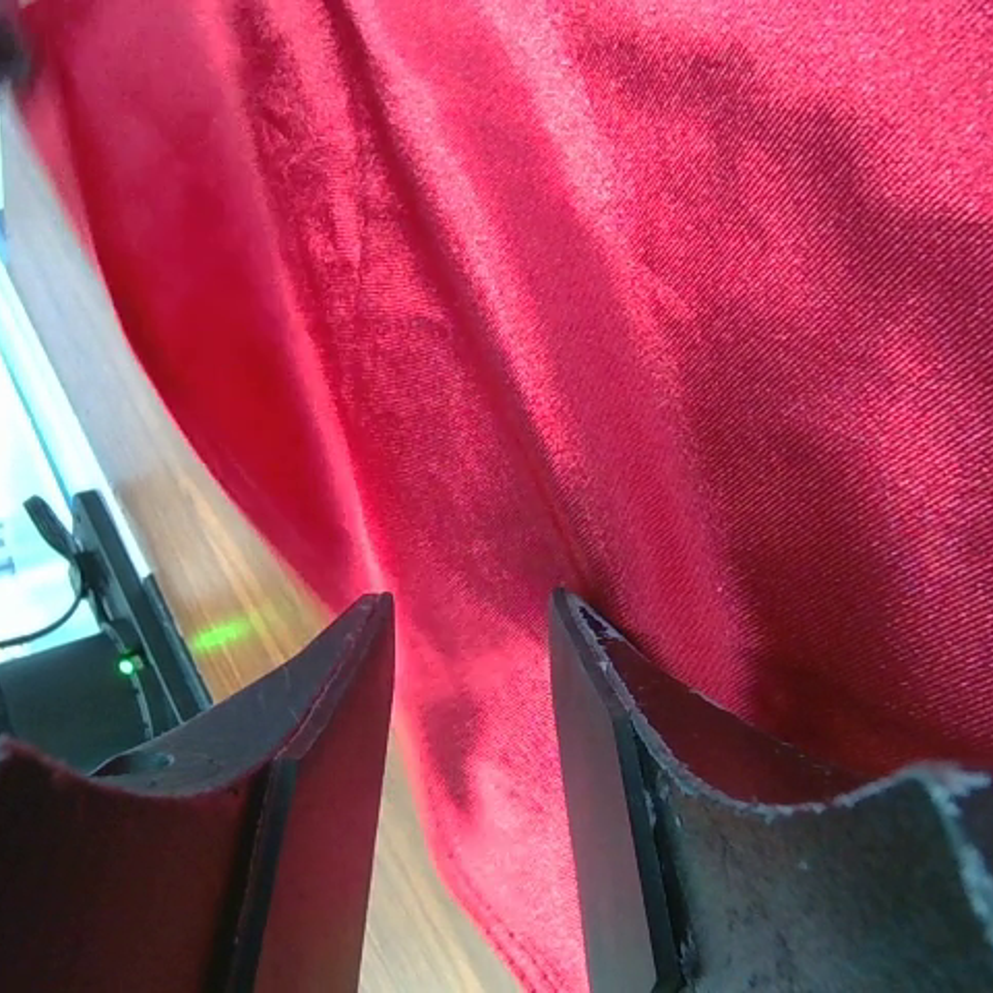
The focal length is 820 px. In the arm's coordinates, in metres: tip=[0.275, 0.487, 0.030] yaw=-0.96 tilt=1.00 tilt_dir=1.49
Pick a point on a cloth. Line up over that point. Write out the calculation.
Cloth: pixel (698, 315)
Where the gripper would land: (521, 589)
Error right in the image ≈ 0.038 m
Error up in the image ≈ 0.054 m
Image right, in the arm's axes = (cos(yaw), sin(yaw)) = (cos(-0.96), sin(-0.96)) = (0.574, -0.819)
Image up, in the arm's axes = (-sin(yaw), cos(yaw)) = (0.819, 0.574)
Move = error right · image right + error up · image up = 0.038 · (0.574, -0.819) + 0.054 · (0.819, 0.574) = (0.066, 0.000) m
Goal = tip + move = (0.275, 0.487) + (0.066, 0.000) = (0.341, 0.487) m
Length of the move = √(0.066² + 0.000²) = 0.066 m
Lined up already (within 0.02 m)? 0.066 ≥ 0.02, so no
